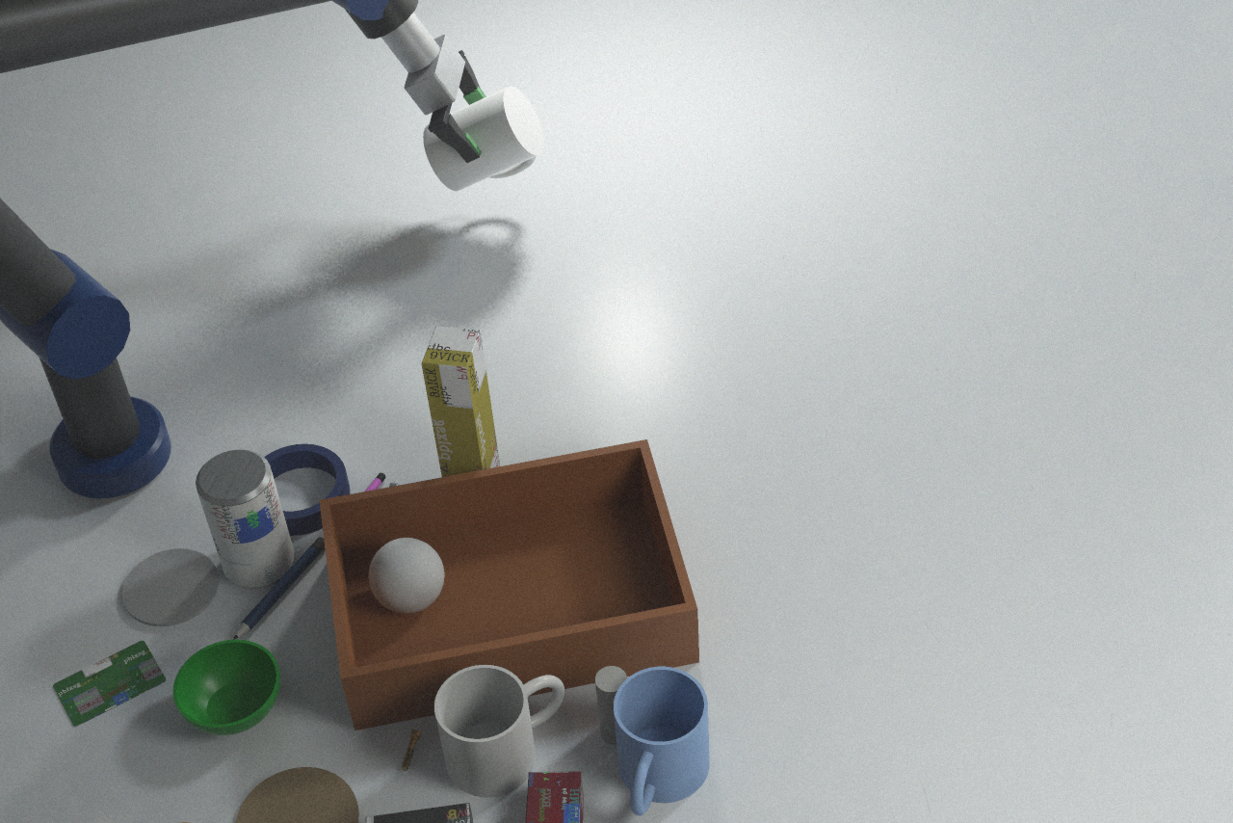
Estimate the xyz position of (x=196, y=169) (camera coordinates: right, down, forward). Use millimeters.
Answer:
(-482, -278, 2104)

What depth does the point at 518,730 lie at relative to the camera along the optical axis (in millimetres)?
1462

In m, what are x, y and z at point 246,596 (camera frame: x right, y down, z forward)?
(-0.336, 0.167, 1.663)

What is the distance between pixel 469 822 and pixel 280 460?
0.46 meters

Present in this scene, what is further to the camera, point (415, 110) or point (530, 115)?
point (415, 110)

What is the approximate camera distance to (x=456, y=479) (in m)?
1.65

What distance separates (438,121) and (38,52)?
457 mm

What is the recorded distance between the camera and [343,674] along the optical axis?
1.50 meters

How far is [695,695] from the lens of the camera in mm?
1482

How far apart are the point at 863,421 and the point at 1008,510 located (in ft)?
0.56

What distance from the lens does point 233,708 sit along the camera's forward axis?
1.57m

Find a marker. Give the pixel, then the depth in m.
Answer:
(280, 587), 1.655 m

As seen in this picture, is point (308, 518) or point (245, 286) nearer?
point (308, 518)

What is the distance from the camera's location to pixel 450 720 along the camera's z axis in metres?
1.51

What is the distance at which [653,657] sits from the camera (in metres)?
1.57

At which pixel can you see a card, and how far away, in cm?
(109,683), 160.2 cm

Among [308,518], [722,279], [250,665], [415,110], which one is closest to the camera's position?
[250,665]

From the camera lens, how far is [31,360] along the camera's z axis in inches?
74.60

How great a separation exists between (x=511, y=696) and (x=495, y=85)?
91.9cm
